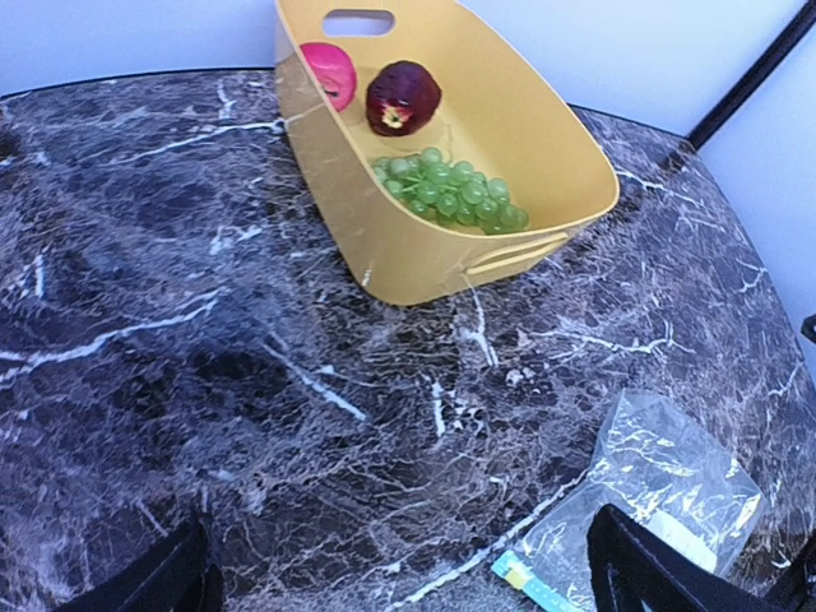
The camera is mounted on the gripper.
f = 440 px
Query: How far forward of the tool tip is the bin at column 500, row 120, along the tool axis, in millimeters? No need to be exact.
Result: 368 mm more.
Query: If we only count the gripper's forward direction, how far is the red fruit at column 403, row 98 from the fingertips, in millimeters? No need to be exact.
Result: 337 mm in the pointing direction.
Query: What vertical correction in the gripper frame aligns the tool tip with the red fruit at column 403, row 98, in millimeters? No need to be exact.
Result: It's 111 mm up in the gripper's frame.
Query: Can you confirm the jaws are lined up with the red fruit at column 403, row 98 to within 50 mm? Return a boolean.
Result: false
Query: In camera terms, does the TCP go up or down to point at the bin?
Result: Nudge it up.
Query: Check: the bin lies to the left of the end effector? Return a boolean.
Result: false
